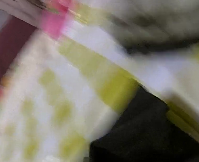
- Depth estimate for the point at (82, 98), please. Roughly is fine. Reply in plain English.
- I'd estimate 32 cm.
- Say the depth of the pants at (144, 128). Roughly is fine. Reply in plain English.
- That's 13 cm.
- quick q: the point at (78, 98) under 14 cm from the cam? Write 1 for yes and 0 for no.
- 0
- So how far away from us is the point at (179, 136) in this picture? Roughly is fine. Reply in plain English.
- 13 cm, roughly.
